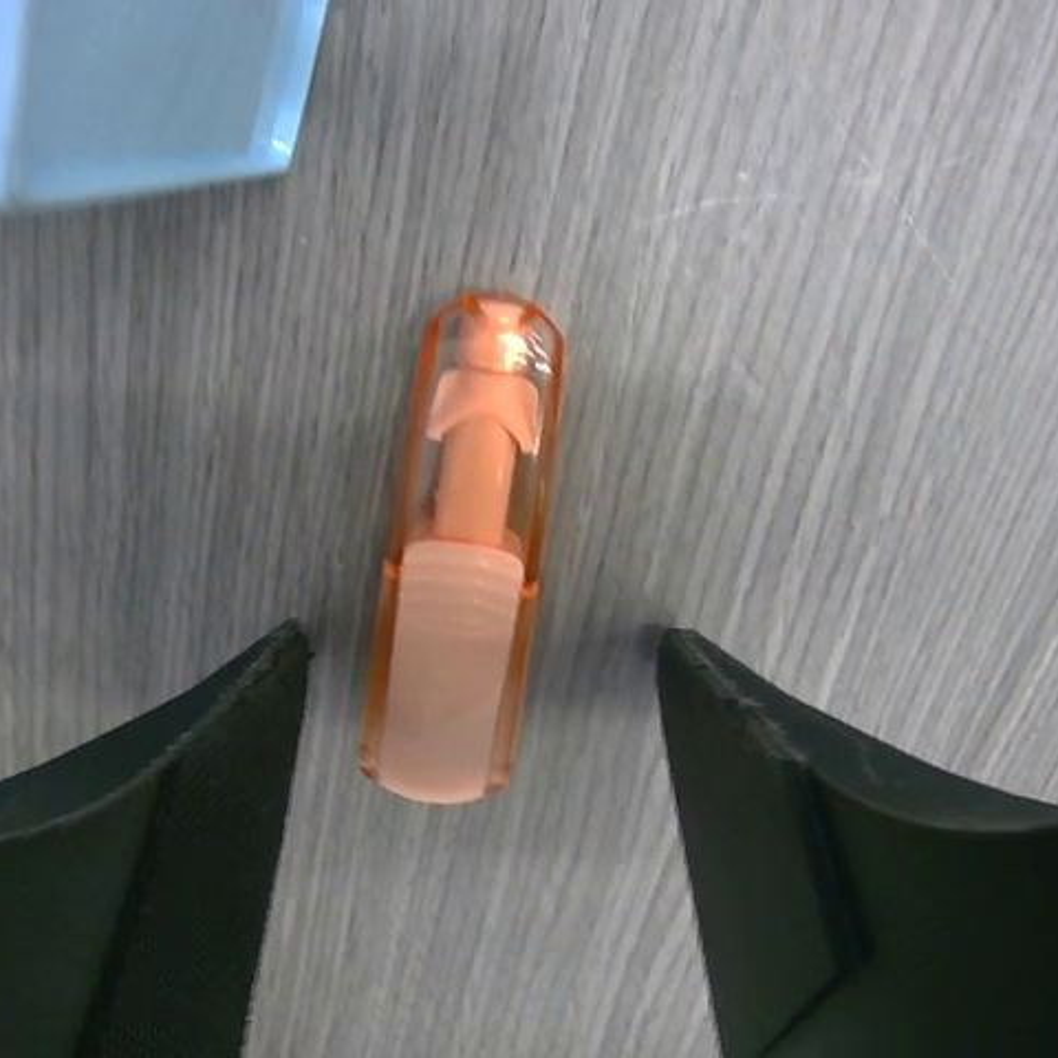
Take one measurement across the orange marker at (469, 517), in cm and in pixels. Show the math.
Actual size ≈ 8.5 cm
Edge pixels: (431, 800), (499, 296)
Size in pixels = √((499 − 431)² + (800 − 296)²) = 509 px
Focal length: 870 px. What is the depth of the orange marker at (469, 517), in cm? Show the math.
Depth = focal length × actual size ÷ size in pixels = 870 × 8.5 ÷ 509 = 14.5 cm
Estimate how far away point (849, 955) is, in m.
0.073
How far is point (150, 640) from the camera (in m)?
0.153
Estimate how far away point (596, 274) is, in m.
0.131
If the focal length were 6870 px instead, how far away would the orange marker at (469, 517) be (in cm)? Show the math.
Depth = focal length × actual size ÷ size in pixels = 6870 × 8.5 ÷ 509 = 114.7 cm
